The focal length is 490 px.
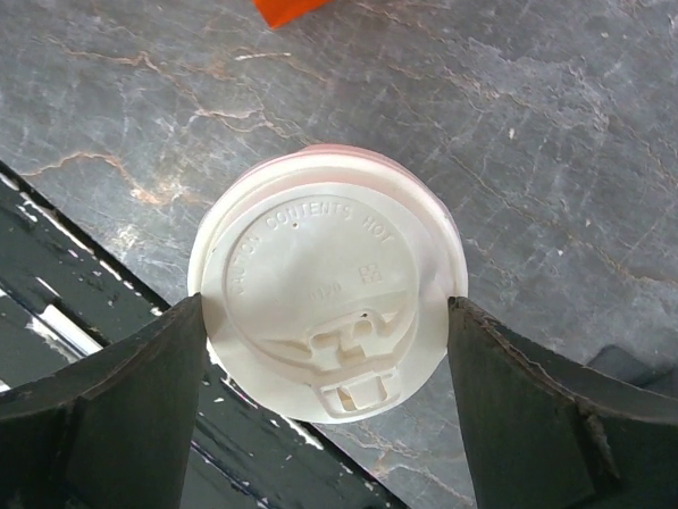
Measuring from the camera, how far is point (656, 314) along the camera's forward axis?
311 mm

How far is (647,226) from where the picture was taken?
302mm

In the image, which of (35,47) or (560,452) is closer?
(560,452)

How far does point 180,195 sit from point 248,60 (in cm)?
9.3

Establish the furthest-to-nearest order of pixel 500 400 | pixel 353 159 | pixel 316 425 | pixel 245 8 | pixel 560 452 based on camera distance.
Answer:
pixel 316 425
pixel 245 8
pixel 353 159
pixel 500 400
pixel 560 452

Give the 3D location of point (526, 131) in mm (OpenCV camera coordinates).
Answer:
(112, -74, 294)

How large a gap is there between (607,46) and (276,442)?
32.3 cm

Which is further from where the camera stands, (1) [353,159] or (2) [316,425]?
(2) [316,425]

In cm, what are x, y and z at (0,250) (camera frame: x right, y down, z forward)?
(-22.3, -0.3, 31.8)

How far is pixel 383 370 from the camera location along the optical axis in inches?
5.95

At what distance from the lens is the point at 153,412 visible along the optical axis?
100 mm

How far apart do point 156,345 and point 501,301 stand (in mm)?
254

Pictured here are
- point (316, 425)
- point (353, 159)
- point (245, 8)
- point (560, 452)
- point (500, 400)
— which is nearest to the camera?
point (560, 452)

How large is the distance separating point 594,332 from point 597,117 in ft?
0.44

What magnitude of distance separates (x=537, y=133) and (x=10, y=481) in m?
0.30

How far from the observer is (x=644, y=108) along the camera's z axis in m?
0.29

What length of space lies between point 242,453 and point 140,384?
0.889 feet

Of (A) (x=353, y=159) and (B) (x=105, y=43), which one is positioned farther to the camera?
(B) (x=105, y=43)

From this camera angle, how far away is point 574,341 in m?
0.32

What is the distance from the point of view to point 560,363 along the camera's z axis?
0.309 feet

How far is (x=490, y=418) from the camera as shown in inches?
4.28

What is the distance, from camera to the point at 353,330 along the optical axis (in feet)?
0.49

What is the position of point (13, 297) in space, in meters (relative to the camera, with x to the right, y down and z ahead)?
(-0.217, 0.028, 0.321)
